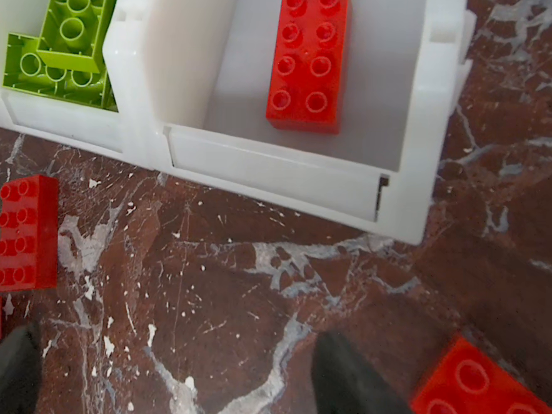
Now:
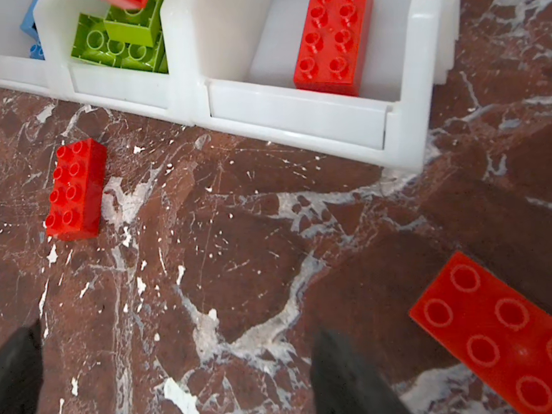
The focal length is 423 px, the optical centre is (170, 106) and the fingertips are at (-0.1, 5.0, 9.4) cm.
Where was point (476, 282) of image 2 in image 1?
[483, 382]
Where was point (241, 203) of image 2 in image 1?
[214, 253]
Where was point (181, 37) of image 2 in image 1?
[130, 80]
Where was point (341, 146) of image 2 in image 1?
[327, 212]
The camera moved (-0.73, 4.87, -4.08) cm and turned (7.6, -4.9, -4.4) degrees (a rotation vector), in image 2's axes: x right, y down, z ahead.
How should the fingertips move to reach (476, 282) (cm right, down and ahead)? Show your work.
Same point in image 1: (483, 382)
Lens distortion: small
Without the rotation = (483, 382) rotated by (-7.6, 4.9, 4.4) degrees = (555, 527)
Shift in y = 527 − 282 = 245 px
Pixels from centre = 527 − 106 = 421 px
Depth = (focal length × move down − pixels from centre × move ahead) ÷ shift = (423 × 4.87 − 421 × (-4.08)) ÷ 245 = (2060.01 − (-1717.68)) ÷ 245 = 3777.69 ÷ 245 = 15.4 cm
Right of the camera ≈ 11.2 cm
Down from the camera ≈ 6.0 cm
Offset = (right, down, depth) − fingertips = (11.2, 6.0, 15.4) − (-0.1, 5.0, 9.4) = (11.3, 1.0, 6.0) cm
Between the fingers? no
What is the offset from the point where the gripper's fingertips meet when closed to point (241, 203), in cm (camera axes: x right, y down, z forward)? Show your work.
Same point in image 1: (214, 253)
Lens distortion: small
Without the rotation = (214, 253) rotated by (-7.6, 4.9, 4.4) degrees = (240, 326)
Shift in y = 326 − 203 = 123 px
Pixels from centre = 326 − 106 = 220 px
Depth = (focal length × move down − pixels from centre × move ahead) ÷ shift = (423 × 4.87 − 220 × (-4.08)) ÷ 123 = (2060.01 − (-897.6)) ÷ 123 = 2957.61 ÷ 123 = 24.0 cm
Right of the camera ≈ 4.1 cm
Down from the camera ≈ 5.2 cm
Offset = (right, down, depth) − fingertips = (4.1, 5.2, 24.0) − (-0.1, 5.0, 9.4) = (4.2, 0.2, 14.6) cm
Between the fingers? no
